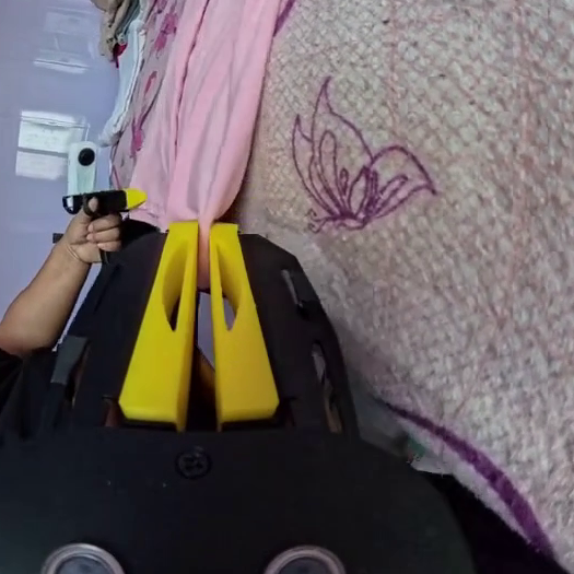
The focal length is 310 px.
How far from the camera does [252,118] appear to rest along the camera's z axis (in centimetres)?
15.2

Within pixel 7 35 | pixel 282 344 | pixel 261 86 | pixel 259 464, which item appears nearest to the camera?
pixel 259 464

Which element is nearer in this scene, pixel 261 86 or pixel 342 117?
pixel 342 117

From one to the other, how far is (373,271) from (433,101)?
6.4cm

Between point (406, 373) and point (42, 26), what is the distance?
3.439 m

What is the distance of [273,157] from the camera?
0.495 ft

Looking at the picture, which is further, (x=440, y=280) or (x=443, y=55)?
(x=440, y=280)

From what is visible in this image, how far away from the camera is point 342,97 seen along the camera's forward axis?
0.104 meters

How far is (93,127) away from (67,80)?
1.764ft

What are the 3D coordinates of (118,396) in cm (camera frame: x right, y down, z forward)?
(-3.5, 2.5, 5.9)

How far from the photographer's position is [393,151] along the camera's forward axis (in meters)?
0.095

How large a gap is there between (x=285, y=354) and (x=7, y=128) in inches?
128.41

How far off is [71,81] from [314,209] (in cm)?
312.5

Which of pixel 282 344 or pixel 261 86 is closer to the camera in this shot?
pixel 282 344

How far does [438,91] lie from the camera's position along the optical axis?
0.075 m

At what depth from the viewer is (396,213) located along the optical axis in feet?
0.337

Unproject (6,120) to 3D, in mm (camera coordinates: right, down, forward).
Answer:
(-2461, -1431, 1672)

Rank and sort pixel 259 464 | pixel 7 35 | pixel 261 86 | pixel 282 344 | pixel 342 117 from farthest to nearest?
1. pixel 7 35
2. pixel 261 86
3. pixel 342 117
4. pixel 282 344
5. pixel 259 464

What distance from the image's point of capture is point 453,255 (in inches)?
3.53

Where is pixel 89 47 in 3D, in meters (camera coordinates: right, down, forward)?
(-1.685, -2.152, 1.800)

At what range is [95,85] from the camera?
2003 millimetres

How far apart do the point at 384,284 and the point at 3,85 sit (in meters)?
3.346

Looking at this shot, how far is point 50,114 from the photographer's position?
1.899 m
